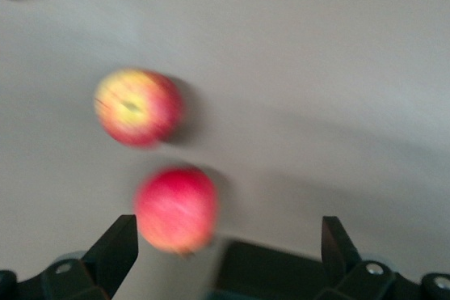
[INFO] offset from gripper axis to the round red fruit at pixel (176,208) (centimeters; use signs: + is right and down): (-5, 3)
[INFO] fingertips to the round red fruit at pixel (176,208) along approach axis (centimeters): 11
